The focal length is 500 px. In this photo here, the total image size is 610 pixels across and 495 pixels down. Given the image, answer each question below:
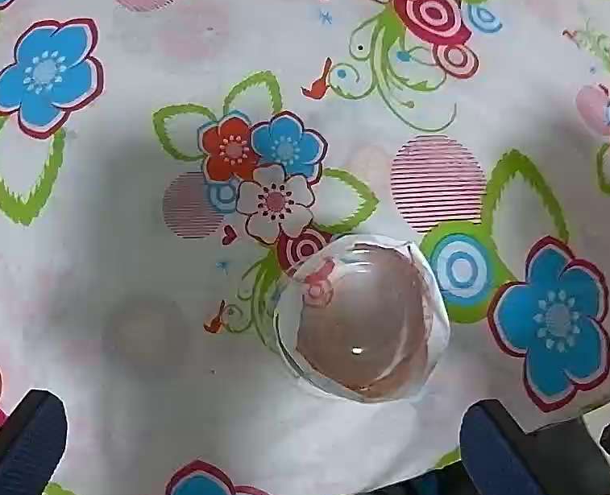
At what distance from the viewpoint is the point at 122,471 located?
22.7 cm

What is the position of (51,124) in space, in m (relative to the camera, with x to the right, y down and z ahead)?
(-0.155, -0.078, 0.271)

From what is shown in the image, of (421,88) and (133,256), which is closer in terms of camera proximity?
(133,256)

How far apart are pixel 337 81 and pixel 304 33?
0.135 ft

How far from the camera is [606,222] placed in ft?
0.901

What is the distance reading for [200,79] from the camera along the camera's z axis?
0.281 meters

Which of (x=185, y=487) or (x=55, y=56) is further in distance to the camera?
(x=55, y=56)

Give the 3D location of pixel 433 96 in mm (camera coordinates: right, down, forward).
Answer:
(80, -91, 286)

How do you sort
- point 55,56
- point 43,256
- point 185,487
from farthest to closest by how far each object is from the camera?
point 55,56 → point 43,256 → point 185,487

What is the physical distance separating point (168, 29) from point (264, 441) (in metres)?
0.254

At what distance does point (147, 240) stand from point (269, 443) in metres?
0.125

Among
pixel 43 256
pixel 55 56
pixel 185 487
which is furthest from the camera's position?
pixel 55 56

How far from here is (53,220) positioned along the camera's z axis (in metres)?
0.257

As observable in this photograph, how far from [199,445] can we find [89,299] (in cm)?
9.8

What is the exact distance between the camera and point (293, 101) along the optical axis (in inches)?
11.04

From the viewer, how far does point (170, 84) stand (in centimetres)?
28.0

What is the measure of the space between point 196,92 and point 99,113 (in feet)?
0.199

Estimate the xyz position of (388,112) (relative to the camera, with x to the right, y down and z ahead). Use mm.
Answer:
(50, -79, 282)

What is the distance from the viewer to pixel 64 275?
0.250 m

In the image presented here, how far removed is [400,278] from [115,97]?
205mm

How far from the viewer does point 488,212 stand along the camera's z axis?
0.889 ft

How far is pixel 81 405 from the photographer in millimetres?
234

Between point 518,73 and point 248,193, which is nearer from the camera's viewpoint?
point 248,193
